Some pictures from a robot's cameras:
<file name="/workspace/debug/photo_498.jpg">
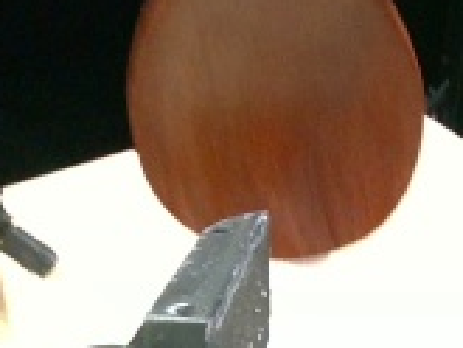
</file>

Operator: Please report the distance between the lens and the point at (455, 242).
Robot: About 46.8 centimetres
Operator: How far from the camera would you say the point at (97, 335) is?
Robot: About 44.1 centimetres
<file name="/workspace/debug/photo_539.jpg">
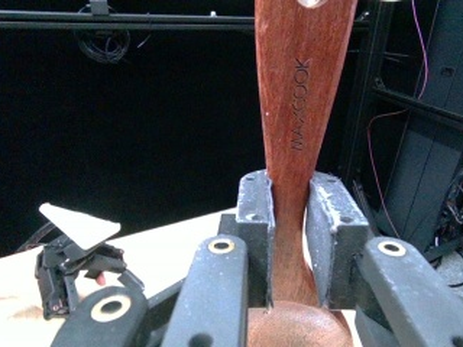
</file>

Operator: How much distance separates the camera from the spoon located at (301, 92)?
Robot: About 7.7 centimetres
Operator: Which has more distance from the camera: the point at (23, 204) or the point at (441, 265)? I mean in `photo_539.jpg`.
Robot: The point at (441, 265)
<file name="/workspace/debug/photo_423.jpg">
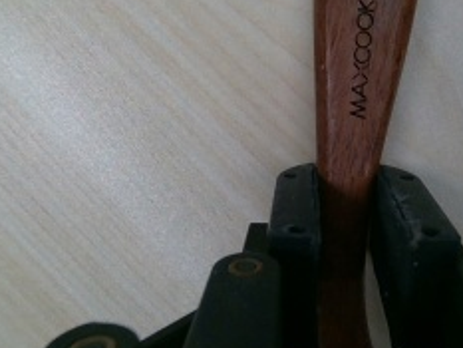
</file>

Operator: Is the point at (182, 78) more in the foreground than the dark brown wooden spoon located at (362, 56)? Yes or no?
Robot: No
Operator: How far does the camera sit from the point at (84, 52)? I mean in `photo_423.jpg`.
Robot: About 11.3 centimetres
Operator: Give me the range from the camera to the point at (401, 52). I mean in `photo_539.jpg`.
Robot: About 113.7 centimetres
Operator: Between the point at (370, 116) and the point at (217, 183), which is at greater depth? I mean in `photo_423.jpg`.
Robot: The point at (217, 183)
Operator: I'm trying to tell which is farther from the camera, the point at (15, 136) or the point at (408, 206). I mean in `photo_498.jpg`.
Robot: The point at (15, 136)
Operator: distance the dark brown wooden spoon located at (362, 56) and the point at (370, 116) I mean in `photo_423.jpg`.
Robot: About 1.1 centimetres
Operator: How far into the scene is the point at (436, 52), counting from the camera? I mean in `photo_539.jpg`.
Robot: About 103.4 centimetres
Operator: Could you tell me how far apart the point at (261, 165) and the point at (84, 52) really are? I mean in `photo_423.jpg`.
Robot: About 5.2 centimetres
